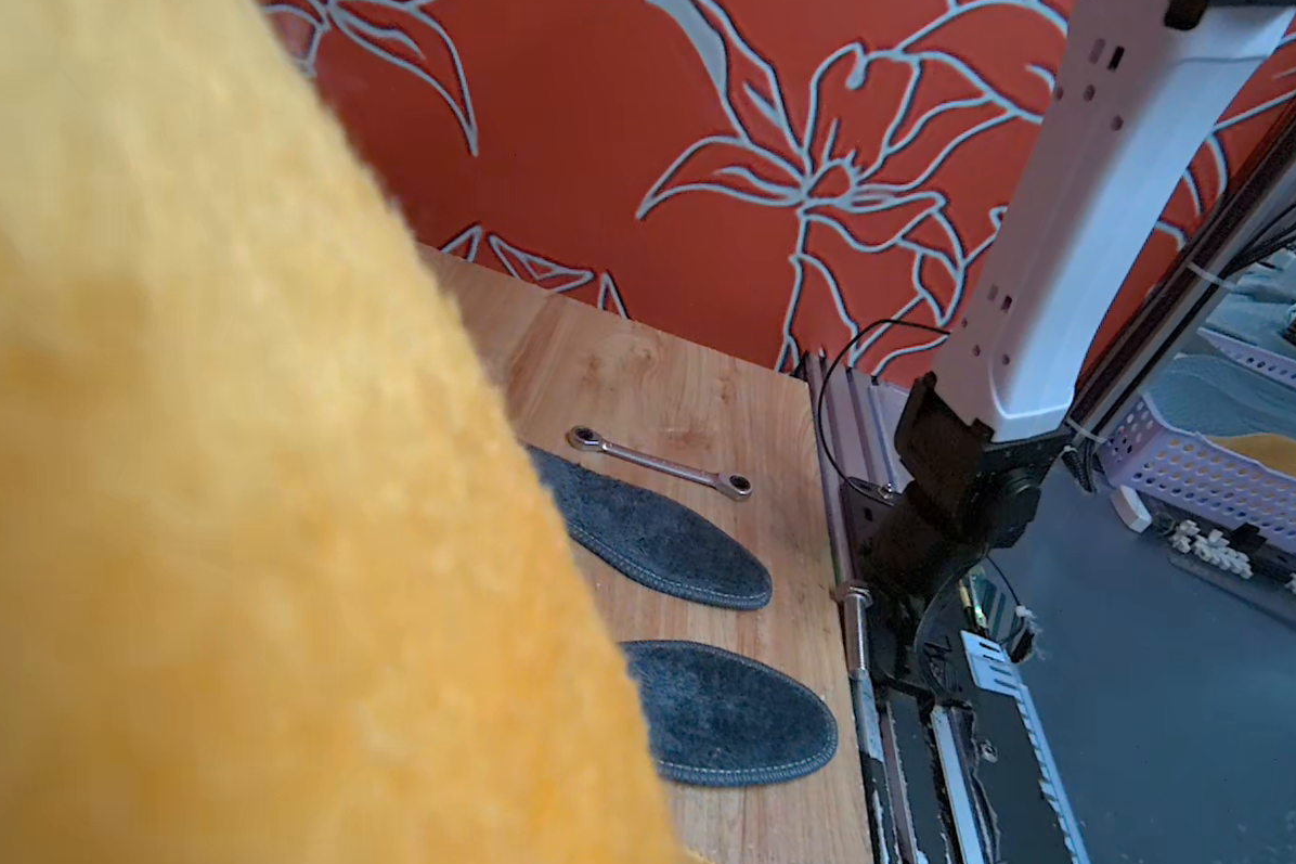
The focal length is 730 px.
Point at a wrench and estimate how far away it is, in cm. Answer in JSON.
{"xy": [731, 484], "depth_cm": 54.8}
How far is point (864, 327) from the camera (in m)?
0.732
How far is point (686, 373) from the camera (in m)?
0.651
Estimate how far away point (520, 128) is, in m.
0.674
